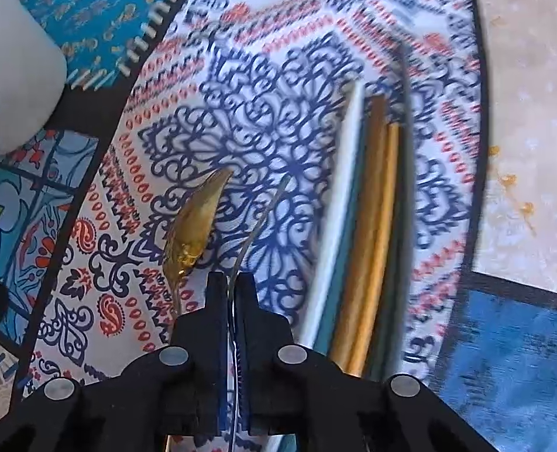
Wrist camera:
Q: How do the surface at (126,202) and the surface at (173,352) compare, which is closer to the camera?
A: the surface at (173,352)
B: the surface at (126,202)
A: A
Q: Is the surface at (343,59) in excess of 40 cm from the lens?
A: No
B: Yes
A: A
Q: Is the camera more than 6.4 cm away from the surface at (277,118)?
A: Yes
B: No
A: A
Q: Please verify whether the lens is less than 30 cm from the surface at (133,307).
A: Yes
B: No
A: A
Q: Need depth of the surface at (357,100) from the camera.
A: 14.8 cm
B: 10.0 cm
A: A
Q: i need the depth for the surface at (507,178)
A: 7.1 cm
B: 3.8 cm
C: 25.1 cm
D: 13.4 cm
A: D
